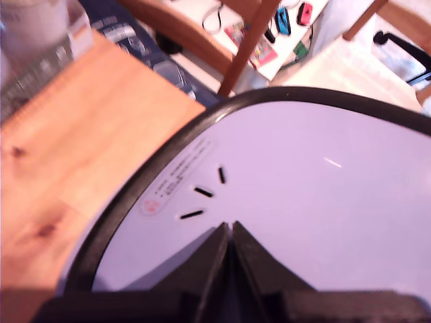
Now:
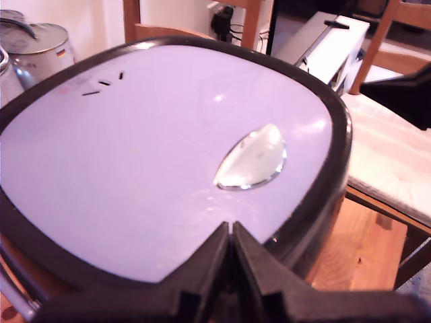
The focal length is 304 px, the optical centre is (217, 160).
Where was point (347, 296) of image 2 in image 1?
on the gripper
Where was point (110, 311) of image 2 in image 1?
on the gripper
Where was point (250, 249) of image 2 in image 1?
on the gripper
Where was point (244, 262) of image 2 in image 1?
on the gripper
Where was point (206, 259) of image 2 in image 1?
on the gripper
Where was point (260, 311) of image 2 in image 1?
on the gripper
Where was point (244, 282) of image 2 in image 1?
on the gripper
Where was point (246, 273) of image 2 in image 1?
on the gripper
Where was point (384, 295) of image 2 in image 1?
on the gripper
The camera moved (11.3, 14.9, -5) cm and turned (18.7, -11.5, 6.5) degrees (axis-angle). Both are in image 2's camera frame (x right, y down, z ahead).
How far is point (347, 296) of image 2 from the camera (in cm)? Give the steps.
Same point in image 1: it moves with the camera, so can't triangulate
Depth by eye: about 5.5 cm
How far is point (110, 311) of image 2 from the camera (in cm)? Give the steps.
Same point in image 1: it moves with the camera, so can't triangulate
Depth by eye: about 5.4 cm
